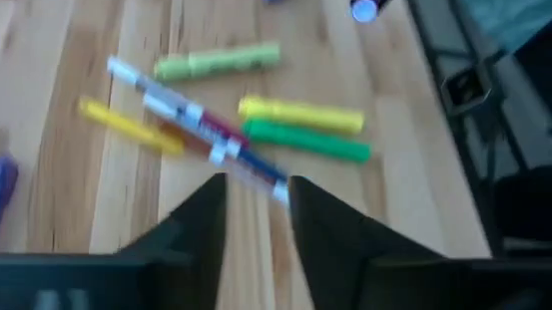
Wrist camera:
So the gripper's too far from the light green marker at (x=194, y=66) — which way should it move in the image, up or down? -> up
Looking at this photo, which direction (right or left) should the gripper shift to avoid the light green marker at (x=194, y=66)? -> right
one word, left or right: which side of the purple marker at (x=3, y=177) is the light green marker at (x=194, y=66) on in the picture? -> right
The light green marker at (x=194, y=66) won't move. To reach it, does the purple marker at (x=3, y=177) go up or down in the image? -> up
